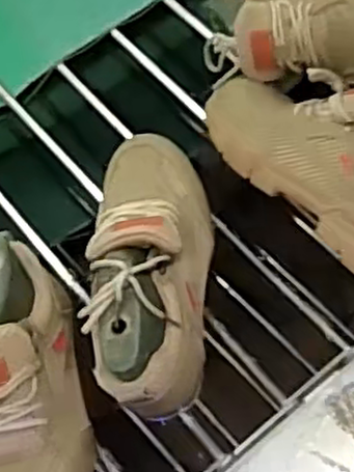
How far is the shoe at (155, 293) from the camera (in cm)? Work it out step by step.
Edge pixels: (157, 134), (136, 415)
Physical span parallel to the image plane ≈ 23.0 cm
Span in pixels = √((157 - 136)² + (415 - 134)²) = 282 px
Focal length ≈ 740 px
Depth = focal length × physical span / span in pixels = 740 × 23.0 / 282 = 60.4 cm
